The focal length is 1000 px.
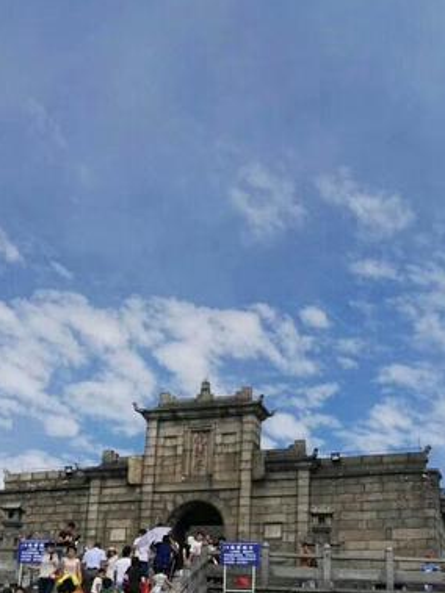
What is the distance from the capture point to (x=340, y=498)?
26.1 meters

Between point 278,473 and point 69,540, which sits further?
point 278,473

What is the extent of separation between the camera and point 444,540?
2630 cm

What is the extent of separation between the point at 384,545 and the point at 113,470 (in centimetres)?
833

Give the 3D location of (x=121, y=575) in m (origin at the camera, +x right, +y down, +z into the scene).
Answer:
(-1.78, 4.94, 17.13)

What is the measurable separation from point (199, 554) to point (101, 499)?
10064 mm

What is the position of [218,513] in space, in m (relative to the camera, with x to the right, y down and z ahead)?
(-0.11, 6.21, 27.62)

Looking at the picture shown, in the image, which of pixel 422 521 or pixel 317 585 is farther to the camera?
pixel 422 521

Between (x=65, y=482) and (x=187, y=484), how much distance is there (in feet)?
13.3

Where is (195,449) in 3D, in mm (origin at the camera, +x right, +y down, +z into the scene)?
(-776, 4408, 27818)

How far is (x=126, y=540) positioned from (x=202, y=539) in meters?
6.31

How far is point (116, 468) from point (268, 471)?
4.60m

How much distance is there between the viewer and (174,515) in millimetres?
27107

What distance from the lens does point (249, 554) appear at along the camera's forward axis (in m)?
18.8

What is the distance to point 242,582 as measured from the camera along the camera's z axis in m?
18.7

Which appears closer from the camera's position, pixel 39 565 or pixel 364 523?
pixel 39 565

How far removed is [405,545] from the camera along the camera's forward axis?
82.0ft

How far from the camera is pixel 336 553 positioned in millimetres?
21188

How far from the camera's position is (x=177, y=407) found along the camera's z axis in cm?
2835

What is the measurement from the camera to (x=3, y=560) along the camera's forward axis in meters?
21.2

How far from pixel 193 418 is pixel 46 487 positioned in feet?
16.9
